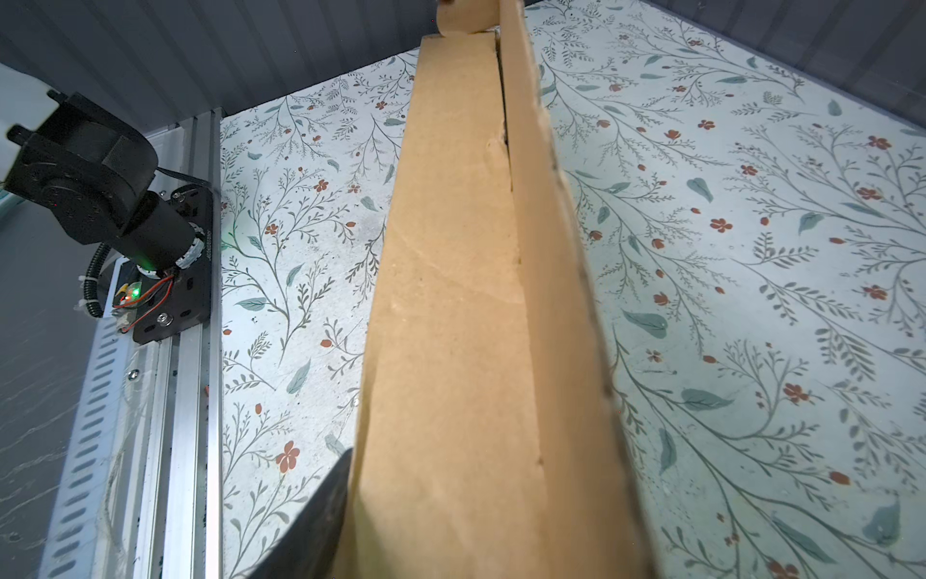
offset to the box at (441, 300), gripper frame: Left: 0.0 cm; up: 3.7 cm; forward: 2.7 cm
